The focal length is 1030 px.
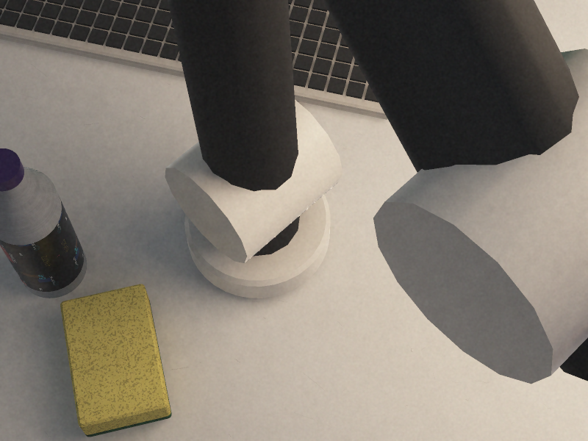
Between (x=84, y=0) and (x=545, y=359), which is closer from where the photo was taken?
(x=545, y=359)

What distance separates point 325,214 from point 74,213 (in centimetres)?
23.8

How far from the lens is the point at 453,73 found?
40.4 centimetres

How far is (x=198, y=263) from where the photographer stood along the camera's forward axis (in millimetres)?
916

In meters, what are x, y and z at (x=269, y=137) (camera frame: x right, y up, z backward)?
(-0.018, 0.060, -0.743)

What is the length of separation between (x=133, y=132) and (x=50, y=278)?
0.609 ft

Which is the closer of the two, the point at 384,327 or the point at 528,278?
the point at 528,278

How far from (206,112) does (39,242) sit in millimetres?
204

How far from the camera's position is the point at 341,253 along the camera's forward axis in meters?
0.945

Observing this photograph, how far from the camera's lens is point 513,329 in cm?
41.7

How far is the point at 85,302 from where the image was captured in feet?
2.911

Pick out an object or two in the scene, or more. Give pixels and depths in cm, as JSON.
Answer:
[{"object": "sponge", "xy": [115, 361], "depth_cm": 86.3}]

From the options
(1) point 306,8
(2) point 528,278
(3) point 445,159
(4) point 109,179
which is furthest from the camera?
(1) point 306,8

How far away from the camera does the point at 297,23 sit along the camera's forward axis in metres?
1.041

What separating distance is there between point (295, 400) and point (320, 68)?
0.333 m

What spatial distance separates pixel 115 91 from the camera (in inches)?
40.39

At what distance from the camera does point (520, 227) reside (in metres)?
0.394

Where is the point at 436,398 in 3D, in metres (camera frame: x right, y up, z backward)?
(0.122, -0.152, -0.884)
